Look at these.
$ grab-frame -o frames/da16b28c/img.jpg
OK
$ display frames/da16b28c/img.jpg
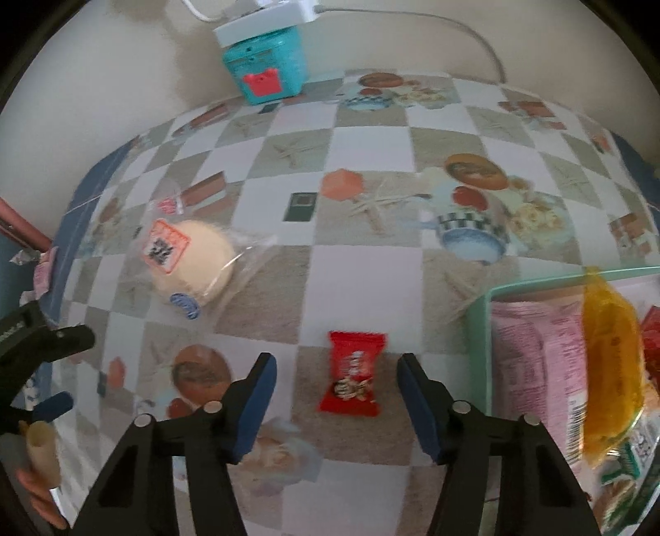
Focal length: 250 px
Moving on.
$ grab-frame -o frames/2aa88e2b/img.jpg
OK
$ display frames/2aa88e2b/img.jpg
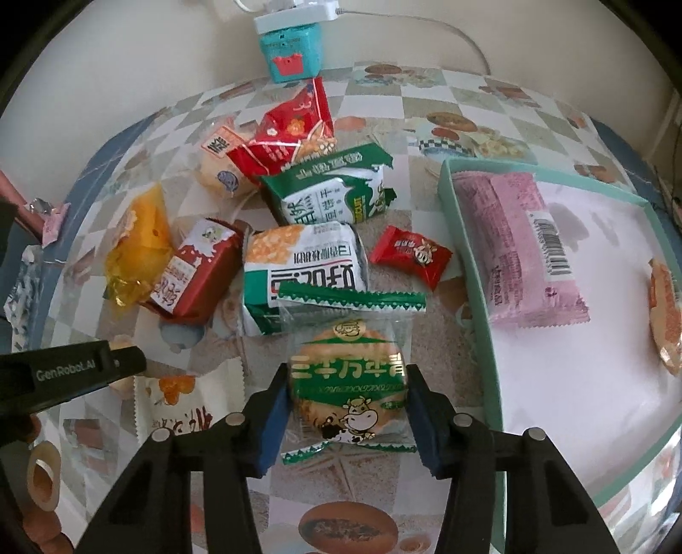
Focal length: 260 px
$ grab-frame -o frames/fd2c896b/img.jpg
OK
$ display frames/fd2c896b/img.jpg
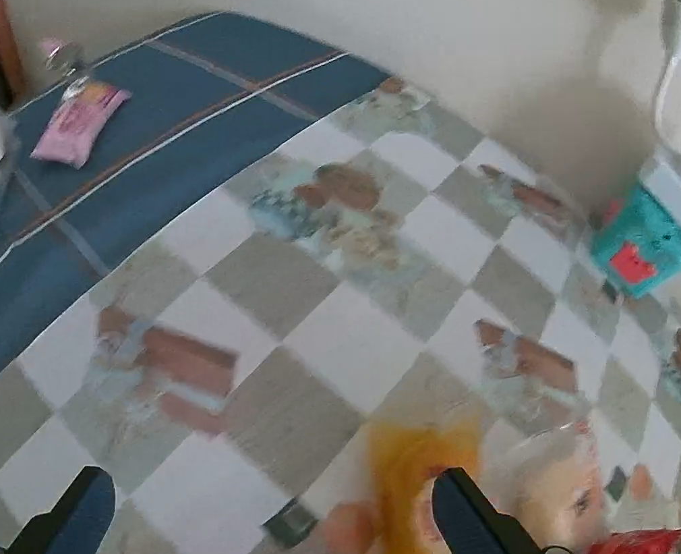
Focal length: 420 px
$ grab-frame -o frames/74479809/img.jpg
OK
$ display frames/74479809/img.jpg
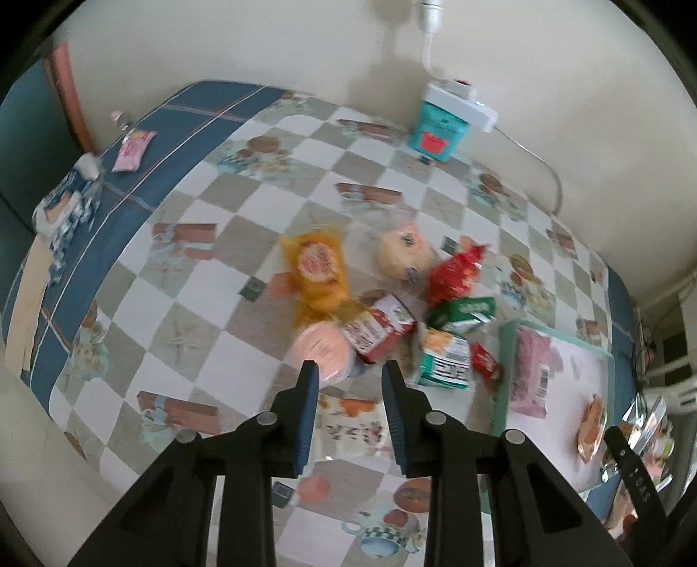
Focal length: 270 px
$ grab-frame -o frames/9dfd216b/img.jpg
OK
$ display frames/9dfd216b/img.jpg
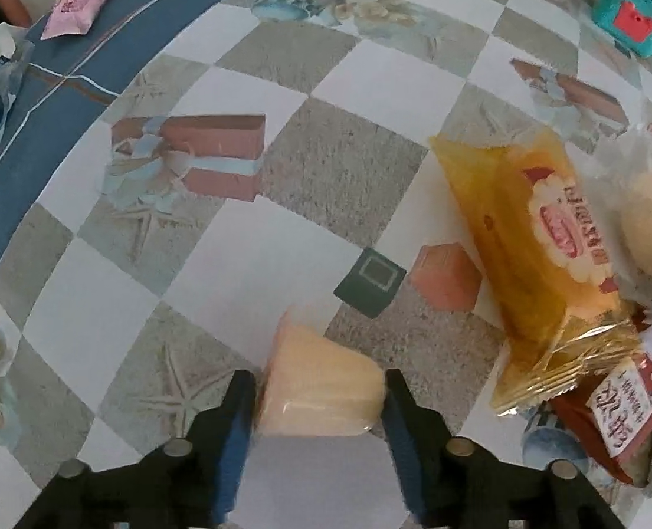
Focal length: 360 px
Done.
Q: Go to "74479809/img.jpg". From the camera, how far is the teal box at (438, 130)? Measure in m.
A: 0.341
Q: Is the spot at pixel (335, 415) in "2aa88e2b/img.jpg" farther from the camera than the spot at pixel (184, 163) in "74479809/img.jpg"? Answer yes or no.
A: No
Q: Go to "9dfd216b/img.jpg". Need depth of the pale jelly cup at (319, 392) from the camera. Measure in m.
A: 0.108
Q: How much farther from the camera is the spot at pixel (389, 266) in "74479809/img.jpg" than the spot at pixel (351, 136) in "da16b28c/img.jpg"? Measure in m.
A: 0.085
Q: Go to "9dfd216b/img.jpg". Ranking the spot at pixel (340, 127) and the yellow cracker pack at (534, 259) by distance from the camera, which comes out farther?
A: spot at pixel (340, 127)
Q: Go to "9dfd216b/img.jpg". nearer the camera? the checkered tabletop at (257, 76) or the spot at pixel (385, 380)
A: spot at pixel (385, 380)
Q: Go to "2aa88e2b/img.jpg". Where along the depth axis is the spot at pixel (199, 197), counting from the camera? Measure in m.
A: 0.196
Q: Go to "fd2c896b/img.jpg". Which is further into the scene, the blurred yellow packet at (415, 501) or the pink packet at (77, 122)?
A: pink packet
